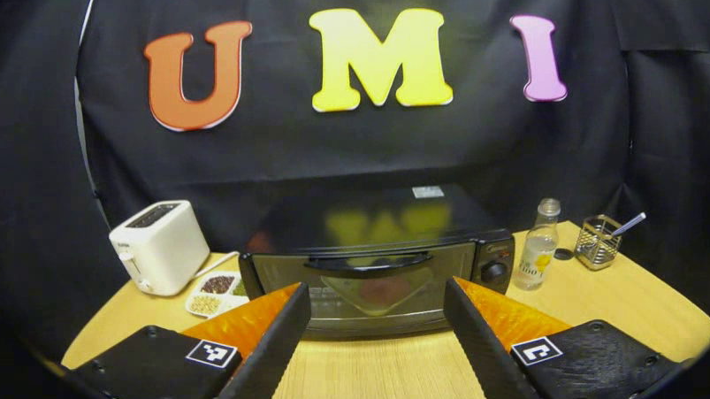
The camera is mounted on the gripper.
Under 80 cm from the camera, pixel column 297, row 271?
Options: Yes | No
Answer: Yes
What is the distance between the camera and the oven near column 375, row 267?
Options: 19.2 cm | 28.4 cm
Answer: 28.4 cm
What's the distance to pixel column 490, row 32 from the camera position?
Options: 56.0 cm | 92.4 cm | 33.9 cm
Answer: 56.0 cm
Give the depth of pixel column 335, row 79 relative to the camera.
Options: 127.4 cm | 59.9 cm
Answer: 59.9 cm
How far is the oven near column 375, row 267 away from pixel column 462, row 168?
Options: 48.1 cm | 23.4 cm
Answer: 48.1 cm
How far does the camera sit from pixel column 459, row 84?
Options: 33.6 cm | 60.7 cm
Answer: 60.7 cm
